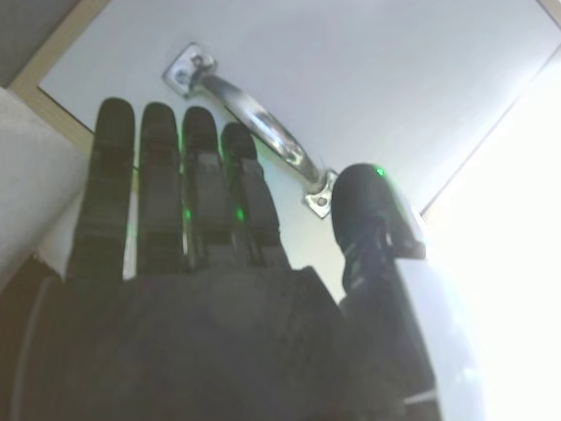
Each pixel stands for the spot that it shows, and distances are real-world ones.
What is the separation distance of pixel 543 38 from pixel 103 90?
0.30m

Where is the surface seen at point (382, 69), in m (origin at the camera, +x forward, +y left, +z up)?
(0.207, -0.066, 0.092)

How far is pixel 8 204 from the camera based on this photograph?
0.26m

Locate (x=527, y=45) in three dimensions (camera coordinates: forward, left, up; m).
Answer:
(0.216, -0.174, 0.117)

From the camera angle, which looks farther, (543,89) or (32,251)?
(32,251)

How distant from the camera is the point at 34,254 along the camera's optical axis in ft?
1.21

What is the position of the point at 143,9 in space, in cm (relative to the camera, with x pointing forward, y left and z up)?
(19.1, 8.3, 12.2)

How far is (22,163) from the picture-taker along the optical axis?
0.805 feet

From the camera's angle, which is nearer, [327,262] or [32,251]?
[327,262]

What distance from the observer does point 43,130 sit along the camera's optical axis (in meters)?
0.25

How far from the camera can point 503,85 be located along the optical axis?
0.712ft

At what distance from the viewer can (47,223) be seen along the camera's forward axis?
0.35m

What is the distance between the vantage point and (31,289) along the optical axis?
1.225ft

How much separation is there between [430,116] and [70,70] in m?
0.23

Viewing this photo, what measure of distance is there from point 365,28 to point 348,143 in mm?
74

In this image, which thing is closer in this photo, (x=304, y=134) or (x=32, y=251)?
(x=304, y=134)

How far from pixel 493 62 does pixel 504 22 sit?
1.12 inches

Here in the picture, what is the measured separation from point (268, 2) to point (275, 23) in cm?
1.4

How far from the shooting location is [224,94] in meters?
0.18

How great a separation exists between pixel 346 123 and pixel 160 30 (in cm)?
12.9

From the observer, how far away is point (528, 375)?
0.40 metres
